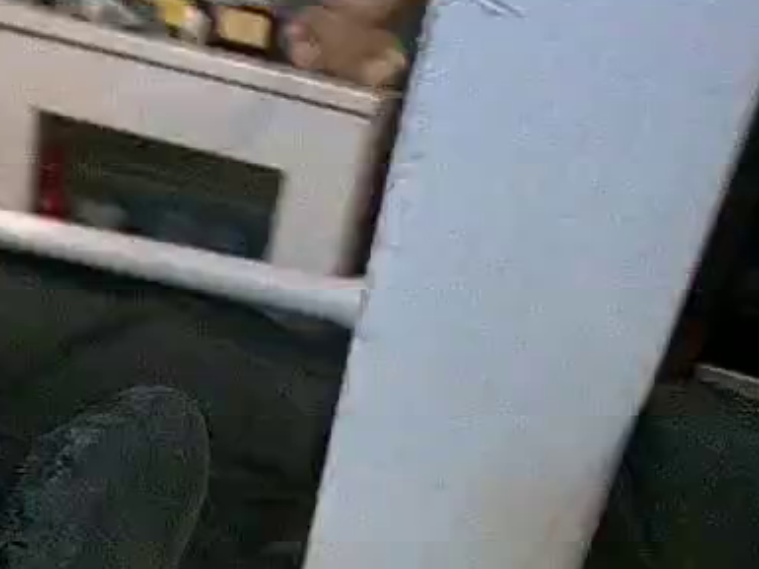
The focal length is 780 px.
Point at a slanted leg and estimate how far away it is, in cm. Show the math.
Pixel: (552, 274)
Edges: (369, 286), (650, 390)
Size in pixels = √((650 − 369)² + (390 − 286)²) = 300 px
Physical size ≈ 3.5 cm
Distance from the camera = focal length × physical size / size in pixels = 780 × 3.5 / 300 = 9.1 cm
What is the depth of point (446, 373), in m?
0.091
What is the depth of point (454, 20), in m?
0.082
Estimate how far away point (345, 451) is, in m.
0.094
